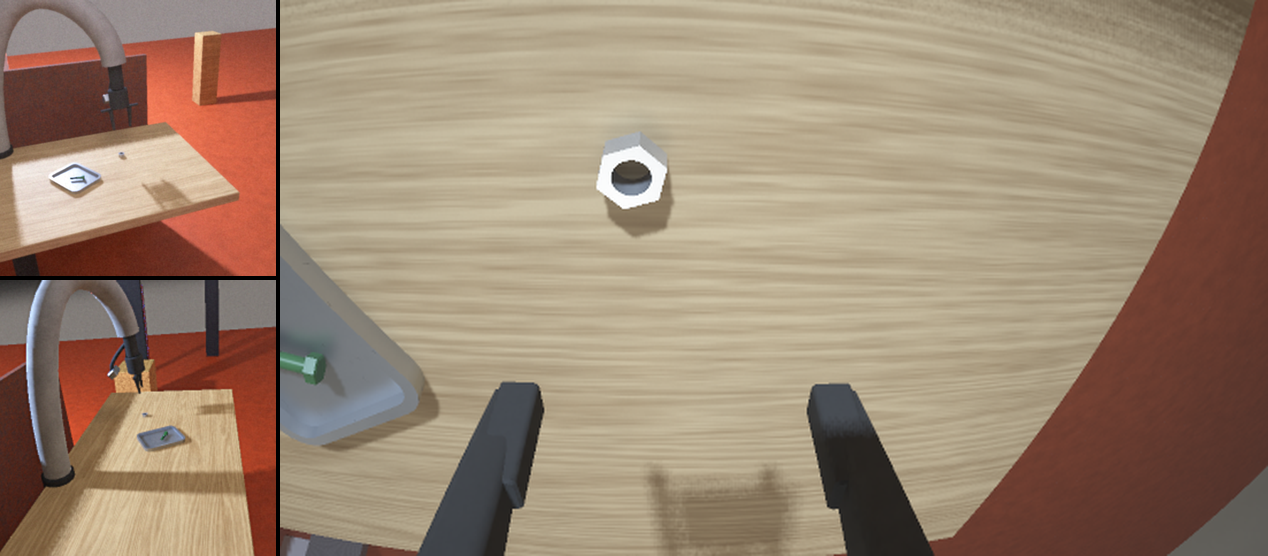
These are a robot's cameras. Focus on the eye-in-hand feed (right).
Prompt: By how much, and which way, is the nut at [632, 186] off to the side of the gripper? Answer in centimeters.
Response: 1.4 centimeters to the left, approximately.

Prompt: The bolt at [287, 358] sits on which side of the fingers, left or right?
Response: Going by the photo, left.

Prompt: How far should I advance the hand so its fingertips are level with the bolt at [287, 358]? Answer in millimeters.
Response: Approx. 88 millimeters.

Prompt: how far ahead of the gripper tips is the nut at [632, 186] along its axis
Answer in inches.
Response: 3.7 inches or so.

